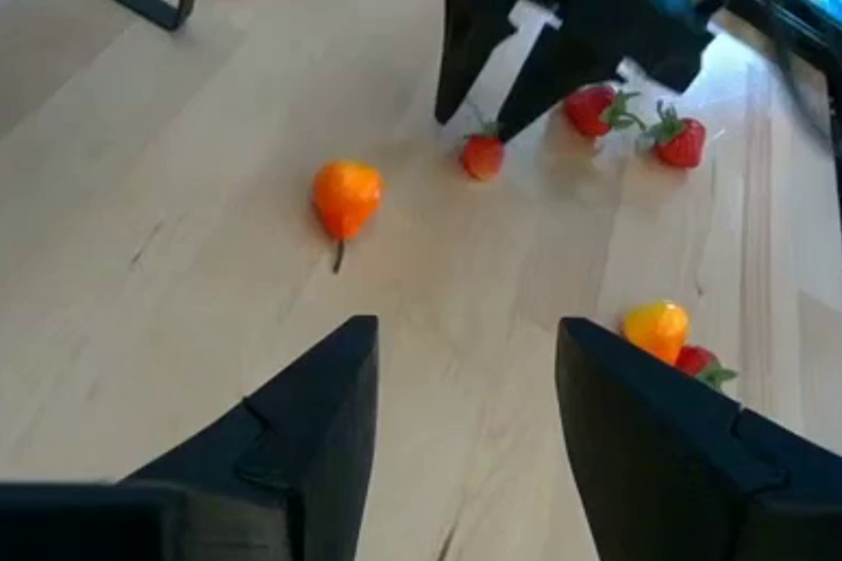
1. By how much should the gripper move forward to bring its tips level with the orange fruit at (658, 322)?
8.7 in
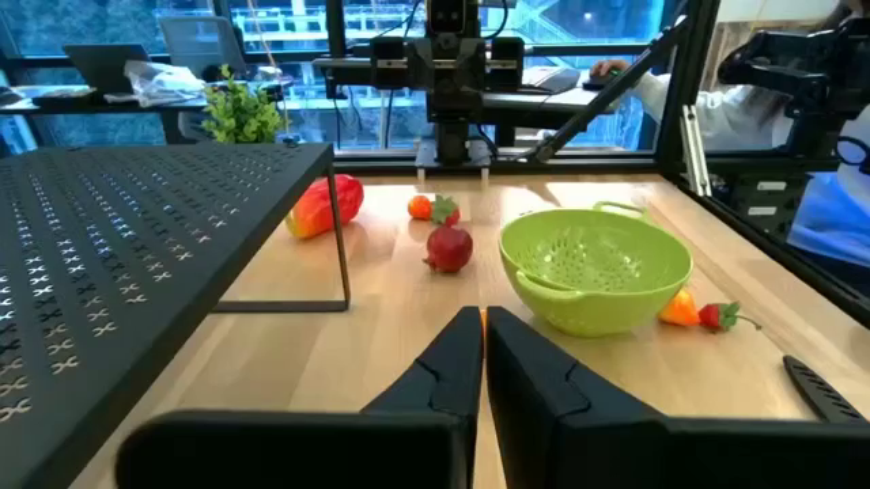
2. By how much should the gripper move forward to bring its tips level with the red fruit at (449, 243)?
12.9 in
